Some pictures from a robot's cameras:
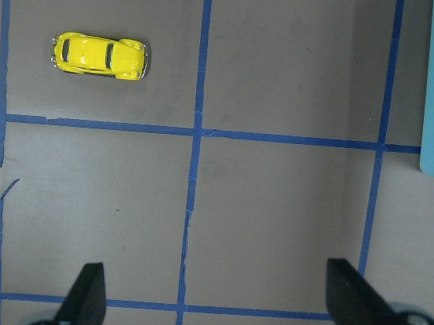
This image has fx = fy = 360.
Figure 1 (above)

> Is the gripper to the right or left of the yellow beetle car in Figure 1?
Right
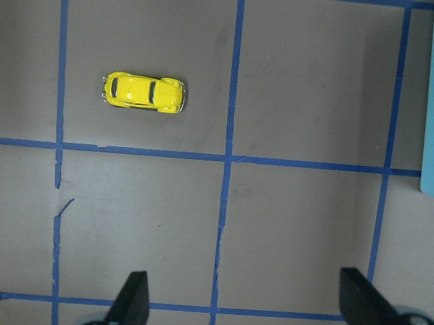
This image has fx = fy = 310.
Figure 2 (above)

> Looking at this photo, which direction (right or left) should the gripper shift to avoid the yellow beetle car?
Right
